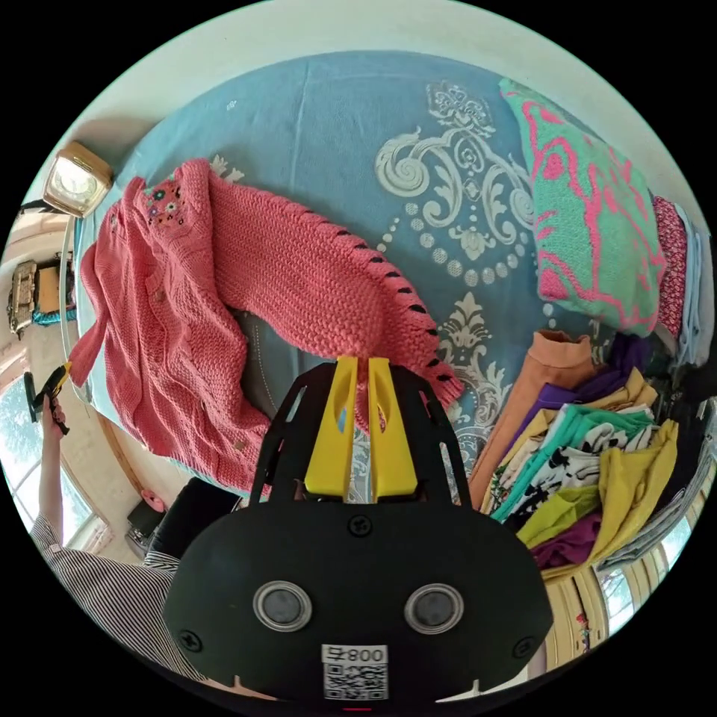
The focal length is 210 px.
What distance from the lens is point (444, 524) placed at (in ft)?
0.143

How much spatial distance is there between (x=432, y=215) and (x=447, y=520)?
22.3cm

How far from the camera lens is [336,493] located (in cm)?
5.8

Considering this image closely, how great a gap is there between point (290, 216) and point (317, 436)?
0.599ft

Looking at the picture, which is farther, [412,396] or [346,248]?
[346,248]

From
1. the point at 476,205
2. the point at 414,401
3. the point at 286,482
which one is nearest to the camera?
the point at 286,482

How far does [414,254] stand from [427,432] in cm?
16.4

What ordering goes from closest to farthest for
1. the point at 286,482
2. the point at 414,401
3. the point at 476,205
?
the point at 286,482 → the point at 414,401 → the point at 476,205

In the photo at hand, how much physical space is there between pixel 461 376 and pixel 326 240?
0.186 m

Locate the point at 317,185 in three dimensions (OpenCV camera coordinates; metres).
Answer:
(-0.042, -0.174, 0.157)

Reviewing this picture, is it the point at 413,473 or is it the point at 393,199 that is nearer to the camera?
the point at 413,473

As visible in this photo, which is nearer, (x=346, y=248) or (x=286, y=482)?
(x=286, y=482)

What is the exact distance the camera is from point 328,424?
0.255ft

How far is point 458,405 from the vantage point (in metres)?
0.216

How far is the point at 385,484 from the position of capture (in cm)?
6.0

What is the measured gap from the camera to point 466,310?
187 mm

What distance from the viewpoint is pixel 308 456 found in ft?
0.219

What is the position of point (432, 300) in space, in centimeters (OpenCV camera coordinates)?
(6.8, -6.1, 18.7)

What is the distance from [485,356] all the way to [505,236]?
13.0cm

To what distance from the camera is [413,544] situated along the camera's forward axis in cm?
4.0

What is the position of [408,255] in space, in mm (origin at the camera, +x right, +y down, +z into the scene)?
(44, -101, 176)

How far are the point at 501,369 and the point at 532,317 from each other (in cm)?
6.9

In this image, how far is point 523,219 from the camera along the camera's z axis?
0.496ft
